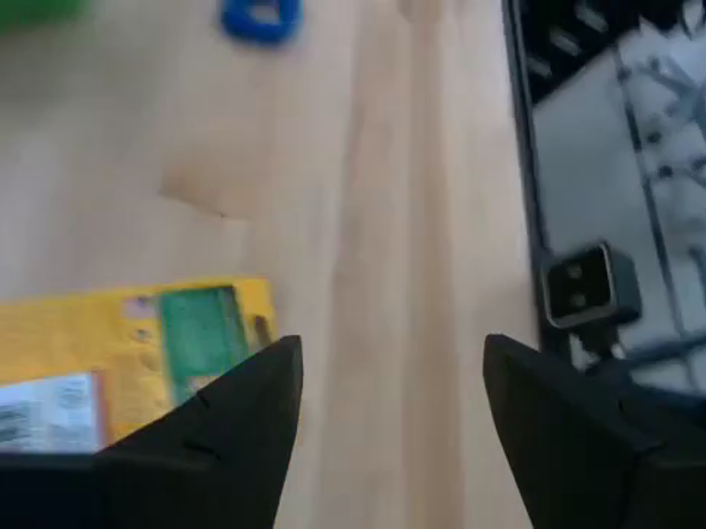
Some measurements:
1. How do the surface at (102, 178) and the packet seen at (102, 385) compare, which is closer to the camera?
the packet seen at (102, 385)
2. Compute the norm of the vector from the packet seen at (102, 385) to the surface at (102, 178).
It comes to 9.1 centimeters.
3. Could you check if the surface at (15, 260) is closer to the camera than 8 centimeters? (yes/no)
no
4. what's the real distance the surface at (190, 419) to the surface at (108, 108)
approx 20.0 centimeters
5. Depth comparison between the surface at (190, 419) and the surface at (478, 244): which is farther?
The surface at (478, 244) is further.
6. camera to the surface at (108, 108) distance pls
The depth is 21.8 centimeters.
7. What's the depth to the surface at (453, 382)?
It's 25.1 centimeters away.
8. What is the distance between the surface at (15, 260) and the surface at (478, 244), measured point to point?
Around 23.8 centimeters.
